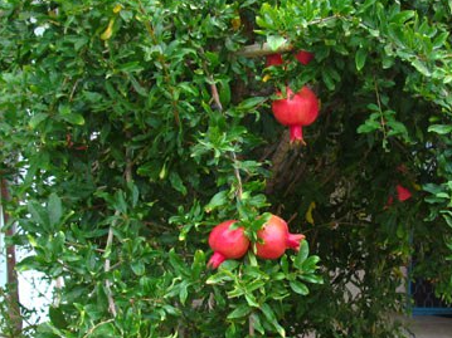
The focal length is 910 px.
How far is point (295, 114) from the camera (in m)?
1.583
